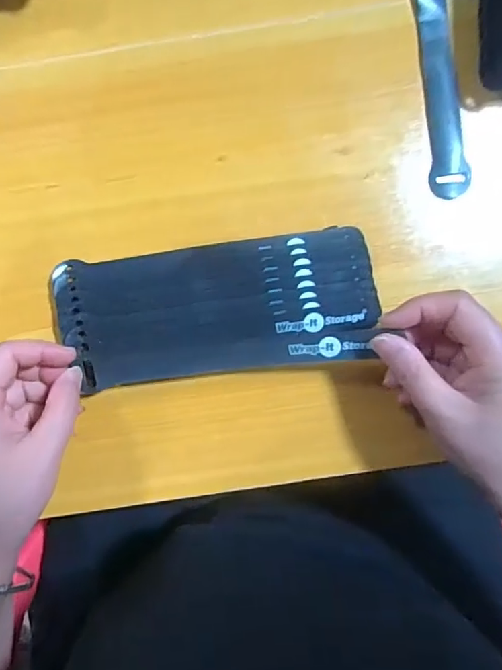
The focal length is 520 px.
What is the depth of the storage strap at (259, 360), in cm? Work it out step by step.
Edge pixels: (83, 372), (404, 330)
True size ≈ 19.7 cm
Size in the image = √((404 − 83)² + (372 − 330)²) = 324 px
Depth = focal length × true size ÷ size in the image = 520 × 19.7 ÷ 324 = 31.6 cm
